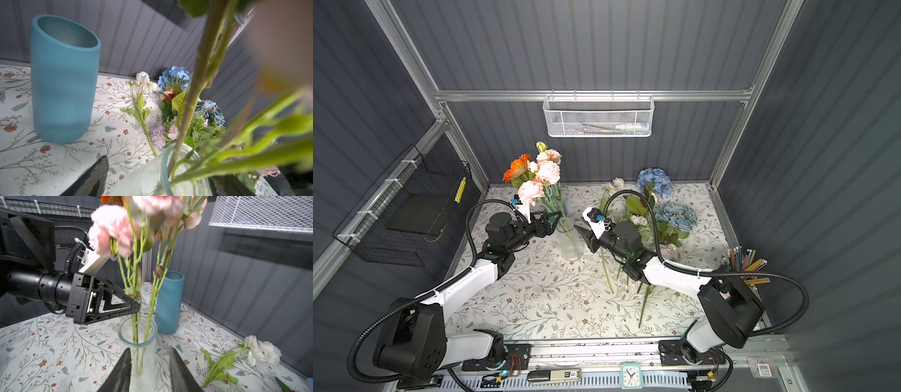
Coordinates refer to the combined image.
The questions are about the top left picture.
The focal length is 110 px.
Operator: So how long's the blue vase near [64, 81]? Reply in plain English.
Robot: Best guess, 22.1 centimetres.
